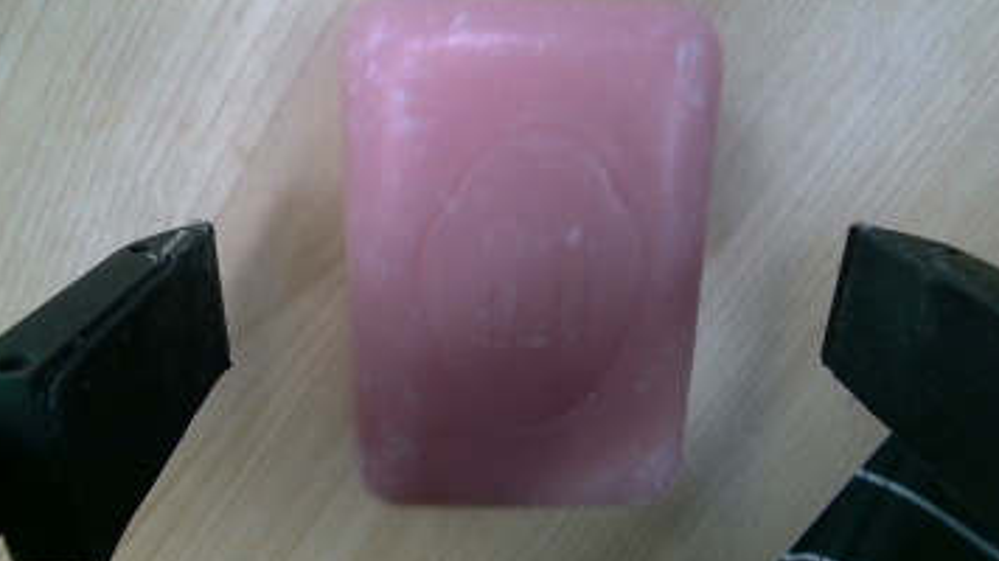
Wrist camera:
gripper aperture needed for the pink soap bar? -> That'd be about 50mm.
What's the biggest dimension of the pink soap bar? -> That's around 72mm.
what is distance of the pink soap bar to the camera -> Approximately 79mm.
